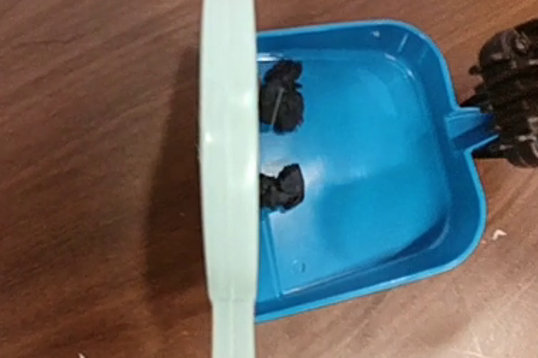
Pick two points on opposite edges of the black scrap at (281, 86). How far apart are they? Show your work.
Physical size ≈ 3.3 cm
Edge pixels: (281, 61), (281, 132)
Size in pixels = 132 - 61 = 71 px
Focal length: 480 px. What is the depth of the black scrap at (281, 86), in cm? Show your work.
Distance from the camera = focal length × physical size / size in pixels = 480 × 3.3 / 71 = 22.3 cm
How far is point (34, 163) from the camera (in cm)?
20.2
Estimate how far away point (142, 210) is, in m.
0.201
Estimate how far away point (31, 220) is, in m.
0.196
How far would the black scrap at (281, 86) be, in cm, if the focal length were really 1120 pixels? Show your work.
Distance from the camera = focal length × physical size / size in pixels = 1120 × 3.3 / 71 = 52.1 cm
